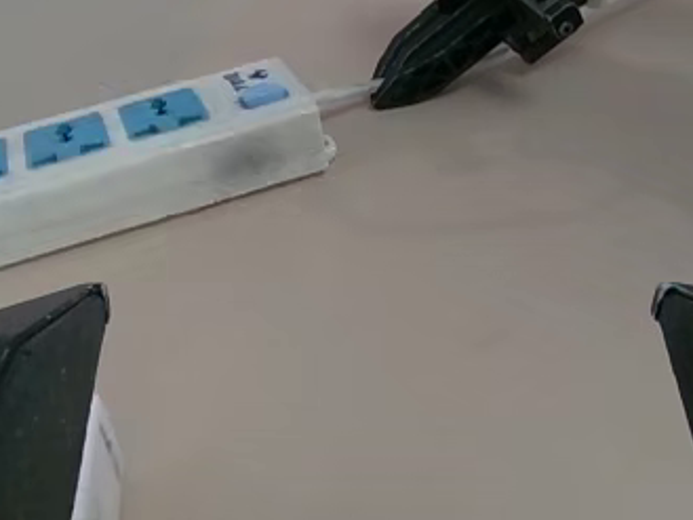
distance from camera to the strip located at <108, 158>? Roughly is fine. 317 millimetres
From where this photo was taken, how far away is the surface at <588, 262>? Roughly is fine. 288 millimetres
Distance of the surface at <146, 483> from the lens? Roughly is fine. 232 millimetres
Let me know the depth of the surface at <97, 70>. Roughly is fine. 443 millimetres
